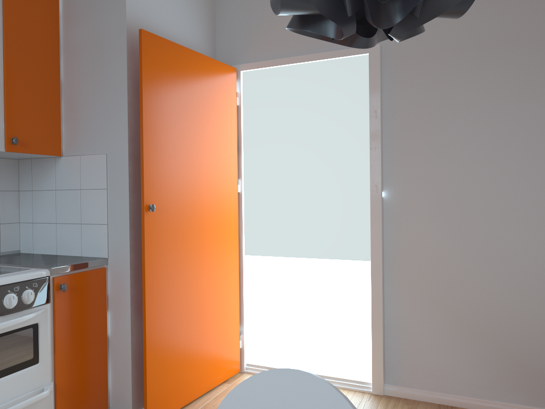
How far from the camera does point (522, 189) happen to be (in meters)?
2.48

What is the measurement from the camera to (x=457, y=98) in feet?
8.55

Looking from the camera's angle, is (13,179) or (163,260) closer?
(163,260)

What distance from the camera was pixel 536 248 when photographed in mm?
2457

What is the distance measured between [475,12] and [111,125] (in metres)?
2.05

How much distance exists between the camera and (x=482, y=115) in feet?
8.38

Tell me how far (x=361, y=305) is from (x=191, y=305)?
7483 mm

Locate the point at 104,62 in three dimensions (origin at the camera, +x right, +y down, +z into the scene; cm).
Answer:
(-81, -72, 249)

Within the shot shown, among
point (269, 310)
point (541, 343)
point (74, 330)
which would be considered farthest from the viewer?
point (269, 310)

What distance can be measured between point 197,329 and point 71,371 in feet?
2.39

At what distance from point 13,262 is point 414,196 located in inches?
85.5

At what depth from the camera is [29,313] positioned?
202 centimetres

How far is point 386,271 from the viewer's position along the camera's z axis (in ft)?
9.12

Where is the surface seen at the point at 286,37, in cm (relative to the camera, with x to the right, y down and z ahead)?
(18, -104, 303)

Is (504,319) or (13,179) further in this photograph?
(13,179)

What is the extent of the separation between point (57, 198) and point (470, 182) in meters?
2.28

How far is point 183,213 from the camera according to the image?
264 centimetres

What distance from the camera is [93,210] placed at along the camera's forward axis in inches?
99.5

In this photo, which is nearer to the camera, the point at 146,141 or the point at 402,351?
the point at 146,141

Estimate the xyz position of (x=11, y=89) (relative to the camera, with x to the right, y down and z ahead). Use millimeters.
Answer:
(-1219, -544, 2334)

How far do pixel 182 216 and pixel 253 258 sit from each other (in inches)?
576

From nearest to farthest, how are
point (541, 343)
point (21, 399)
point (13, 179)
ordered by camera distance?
point (21, 399), point (541, 343), point (13, 179)

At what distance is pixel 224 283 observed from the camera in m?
2.99
